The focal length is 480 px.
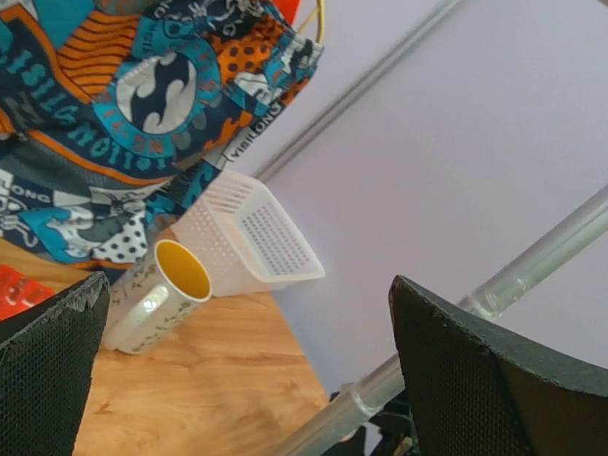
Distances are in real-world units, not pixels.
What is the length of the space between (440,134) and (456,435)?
3.092 ft

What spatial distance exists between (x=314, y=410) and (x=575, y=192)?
0.576 m

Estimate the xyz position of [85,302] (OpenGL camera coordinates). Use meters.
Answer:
(-0.058, -0.020, -0.122)

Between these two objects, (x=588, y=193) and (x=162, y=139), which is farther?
(x=588, y=193)

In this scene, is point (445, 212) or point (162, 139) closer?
point (162, 139)

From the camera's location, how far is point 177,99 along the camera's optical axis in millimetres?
556

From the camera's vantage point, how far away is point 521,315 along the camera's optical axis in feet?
2.789

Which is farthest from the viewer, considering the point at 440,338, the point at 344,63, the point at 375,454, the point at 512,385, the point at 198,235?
the point at 344,63

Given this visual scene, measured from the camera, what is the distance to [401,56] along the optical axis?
1055mm

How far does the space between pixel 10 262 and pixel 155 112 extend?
0.778ft

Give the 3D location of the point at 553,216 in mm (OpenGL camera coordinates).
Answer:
(422, 20, -862)

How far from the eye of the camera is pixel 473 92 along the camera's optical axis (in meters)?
0.972

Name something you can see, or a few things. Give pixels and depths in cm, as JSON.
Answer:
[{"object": "printed shorts", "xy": [104, 98], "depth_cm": 52.9}]

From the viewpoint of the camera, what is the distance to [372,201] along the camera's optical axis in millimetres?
1026

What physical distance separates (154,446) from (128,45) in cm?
44.2

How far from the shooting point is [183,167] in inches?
23.72

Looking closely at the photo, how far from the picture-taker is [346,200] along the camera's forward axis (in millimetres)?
1054

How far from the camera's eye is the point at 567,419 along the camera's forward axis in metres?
0.070
